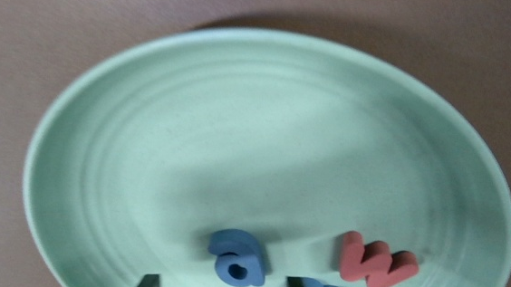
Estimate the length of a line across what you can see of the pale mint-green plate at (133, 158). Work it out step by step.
Actual size ≈ 18.5 cm
Edge pixels: (35, 240), (496, 163)
Apparent size = √((496 − 35)² + (240 − 163)²) = 467 px
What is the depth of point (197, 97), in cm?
13.5
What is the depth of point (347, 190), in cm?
15.0
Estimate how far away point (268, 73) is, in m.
0.12
